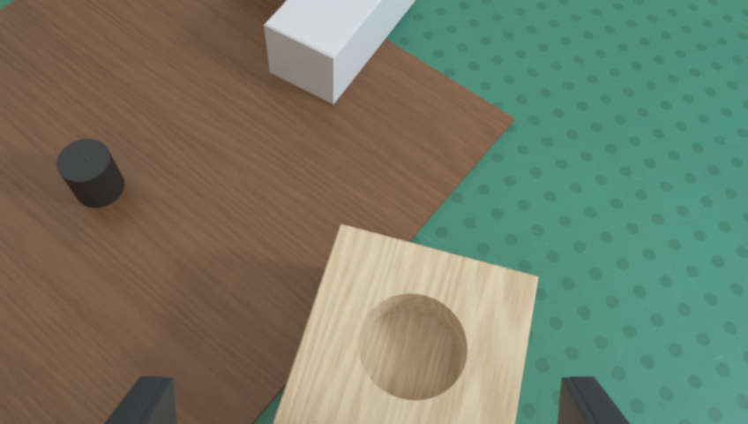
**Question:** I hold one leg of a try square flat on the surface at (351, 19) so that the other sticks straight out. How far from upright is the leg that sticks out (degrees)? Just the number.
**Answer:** 0

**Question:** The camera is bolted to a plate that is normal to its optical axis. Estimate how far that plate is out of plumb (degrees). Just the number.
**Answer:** 61

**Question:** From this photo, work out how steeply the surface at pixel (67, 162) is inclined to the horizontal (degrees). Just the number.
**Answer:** 0

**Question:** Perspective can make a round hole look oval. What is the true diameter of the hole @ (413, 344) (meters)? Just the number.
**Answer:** 0.038

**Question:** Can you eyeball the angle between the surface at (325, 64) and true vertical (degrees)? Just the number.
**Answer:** 0

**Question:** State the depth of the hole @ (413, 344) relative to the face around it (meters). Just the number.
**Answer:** 0.018

